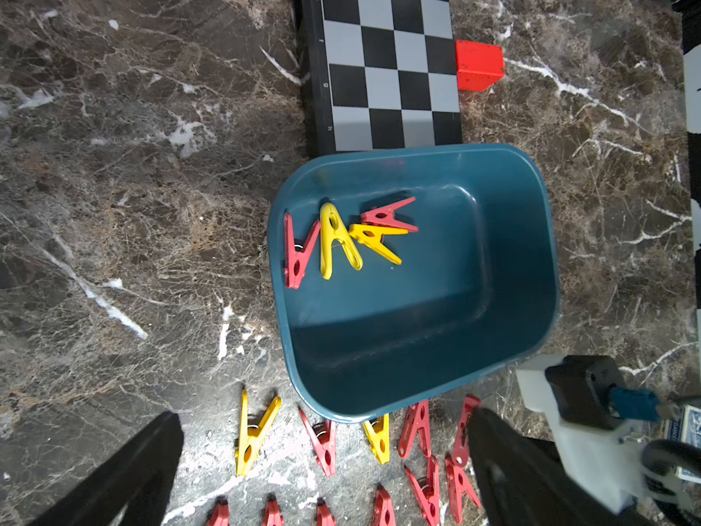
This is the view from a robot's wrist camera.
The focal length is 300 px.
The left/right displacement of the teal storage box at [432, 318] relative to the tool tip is 109 millimetres right.
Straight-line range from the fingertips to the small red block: 328 millimetres.
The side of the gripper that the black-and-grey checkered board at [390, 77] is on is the right.
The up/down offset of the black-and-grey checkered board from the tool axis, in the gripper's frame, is 101 millimetres up.
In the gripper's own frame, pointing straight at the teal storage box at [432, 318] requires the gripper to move down.
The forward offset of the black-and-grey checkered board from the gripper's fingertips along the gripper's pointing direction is 225 millimetres.
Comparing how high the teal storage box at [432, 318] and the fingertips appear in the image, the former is higher.
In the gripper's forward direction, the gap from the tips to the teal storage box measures 169 millimetres.
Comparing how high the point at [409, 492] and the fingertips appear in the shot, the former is lower.
